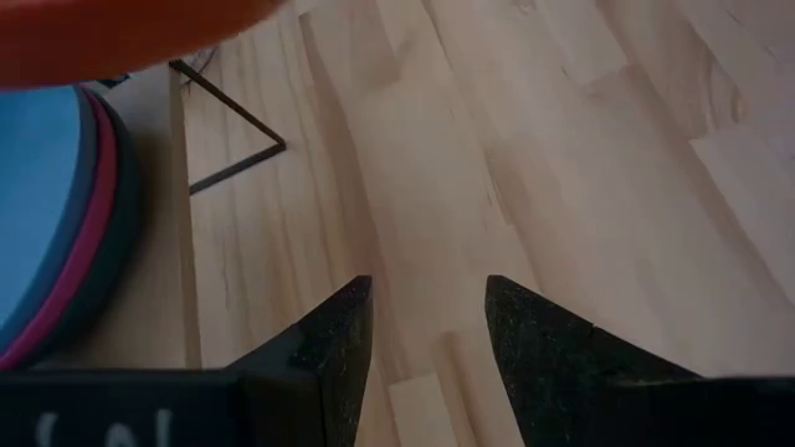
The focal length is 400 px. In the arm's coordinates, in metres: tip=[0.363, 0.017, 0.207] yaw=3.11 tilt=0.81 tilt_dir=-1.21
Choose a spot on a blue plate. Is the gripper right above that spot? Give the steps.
Blue plate: pixel (47, 124)
Where the gripper would land: (523, 354)
Gap right in the image ≈ -0.215 m
Gap up in the image ≈ 0.110 m
Image right, in the arm's axes = (cos(yaw), sin(yaw)) = (cos(3.11), sin(3.11)) = (-1.000, 0.032)
Image up, in the arm's axes = (-sin(yaw), cos(yaw)) = (-0.032, -1.000)
Move = gap right × image right + gap up × image up = -0.215 × (-1.000, 0.032) + 0.110 × (-0.032, -1.000) = (0.211, -0.117) m
Target = tip + move = (0.363, 0.017) + (0.211, -0.117) = (0.574, -0.100) m
Length of the move = √(0.211² + (-0.117)²) = 0.241 m
Lined up (within 0.02 m)? 0.241 ≥ 0.02, so no
